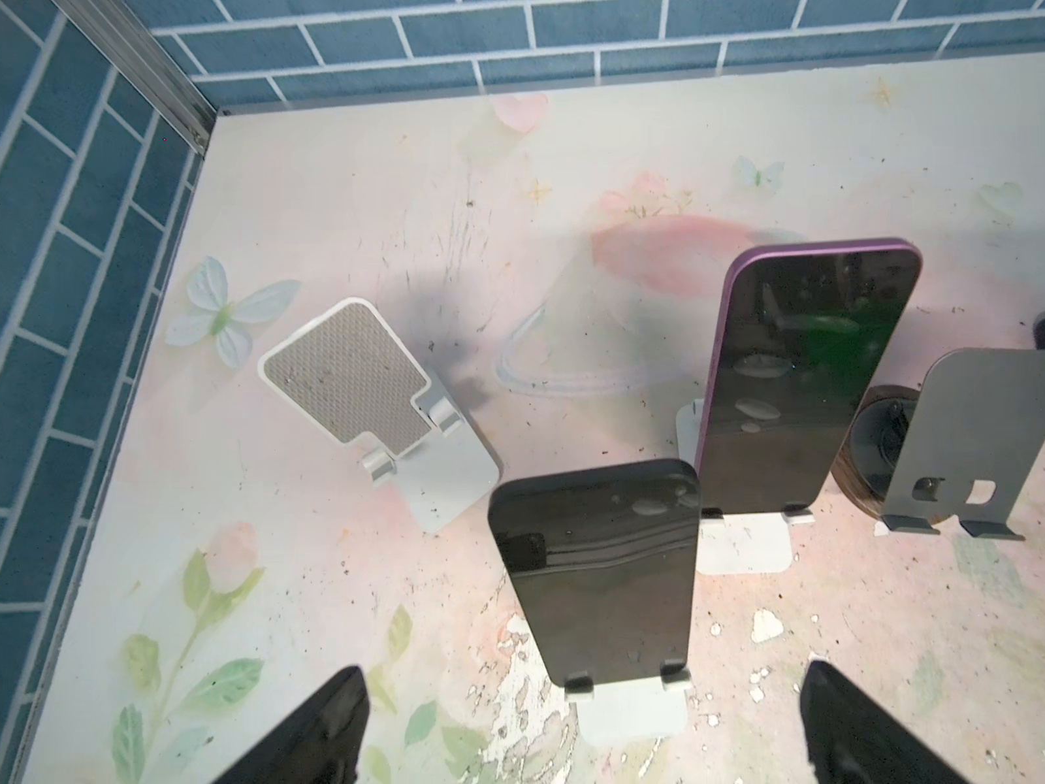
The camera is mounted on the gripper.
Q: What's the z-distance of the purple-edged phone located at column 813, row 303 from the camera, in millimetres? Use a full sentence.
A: The purple-edged phone located at column 813, row 303 has a depth from the camera of 169 millimetres.
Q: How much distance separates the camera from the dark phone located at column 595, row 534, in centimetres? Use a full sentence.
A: The z-distance from the camera to the dark phone located at column 595, row 534 is 15.1 centimetres.
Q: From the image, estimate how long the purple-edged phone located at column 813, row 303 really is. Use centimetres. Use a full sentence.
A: End to end, the purple-edged phone located at column 813, row 303 spans about 14.7 centimetres.
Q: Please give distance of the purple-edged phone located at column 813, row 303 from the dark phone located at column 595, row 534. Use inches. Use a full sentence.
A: The distance separating the purple-edged phone located at column 813, row 303 and the dark phone located at column 595, row 534 is roughly 4.6 inches.
